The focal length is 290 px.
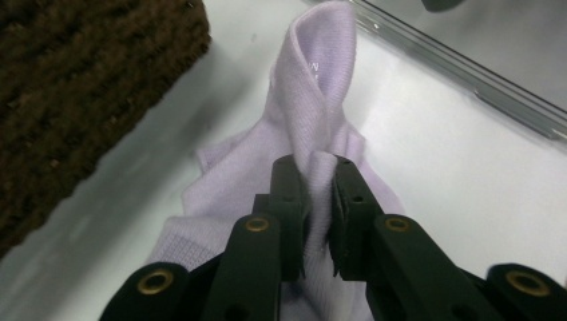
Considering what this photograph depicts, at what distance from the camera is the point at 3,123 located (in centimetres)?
8.4

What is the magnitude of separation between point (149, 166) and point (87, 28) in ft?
0.187

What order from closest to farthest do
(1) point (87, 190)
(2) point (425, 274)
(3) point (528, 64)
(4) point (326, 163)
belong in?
(2) point (425, 274) < (4) point (326, 163) < (1) point (87, 190) < (3) point (528, 64)

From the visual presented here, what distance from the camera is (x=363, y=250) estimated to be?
7.4 centimetres

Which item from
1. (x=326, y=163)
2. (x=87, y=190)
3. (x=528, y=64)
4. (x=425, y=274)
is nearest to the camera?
(x=425, y=274)

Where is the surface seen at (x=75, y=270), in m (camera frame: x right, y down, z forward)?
(-0.081, 0.043, 0.112)

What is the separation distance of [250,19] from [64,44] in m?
0.091

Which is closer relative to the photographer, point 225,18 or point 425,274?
point 425,274

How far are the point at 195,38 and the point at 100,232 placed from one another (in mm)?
92

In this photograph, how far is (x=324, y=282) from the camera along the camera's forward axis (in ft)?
0.297

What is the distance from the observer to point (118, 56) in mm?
103

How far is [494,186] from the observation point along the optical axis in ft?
0.420

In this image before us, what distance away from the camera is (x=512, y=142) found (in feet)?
0.439

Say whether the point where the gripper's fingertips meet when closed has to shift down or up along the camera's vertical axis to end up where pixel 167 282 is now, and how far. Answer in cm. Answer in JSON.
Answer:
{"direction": "down", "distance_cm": 1.6}

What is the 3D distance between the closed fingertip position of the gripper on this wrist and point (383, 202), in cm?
3.5

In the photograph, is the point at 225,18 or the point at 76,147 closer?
the point at 76,147

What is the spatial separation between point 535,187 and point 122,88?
17.9cm

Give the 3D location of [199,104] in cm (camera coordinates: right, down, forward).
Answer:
(-3.9, -2.6, 13.5)

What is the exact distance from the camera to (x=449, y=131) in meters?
0.135

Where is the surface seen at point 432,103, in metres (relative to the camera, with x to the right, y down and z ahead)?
(0.072, -0.028, 0.140)

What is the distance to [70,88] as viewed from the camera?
0.095 meters

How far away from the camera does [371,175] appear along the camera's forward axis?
126 mm

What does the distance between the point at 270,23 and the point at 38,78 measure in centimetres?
10.5

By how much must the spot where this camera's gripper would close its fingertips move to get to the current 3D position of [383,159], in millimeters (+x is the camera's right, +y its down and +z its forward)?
(35, -8, 17)

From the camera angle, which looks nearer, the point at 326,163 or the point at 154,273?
the point at 154,273

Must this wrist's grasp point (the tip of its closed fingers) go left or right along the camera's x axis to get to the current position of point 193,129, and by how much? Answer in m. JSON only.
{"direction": "left", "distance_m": 0.051}

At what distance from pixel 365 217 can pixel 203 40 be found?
0.360ft
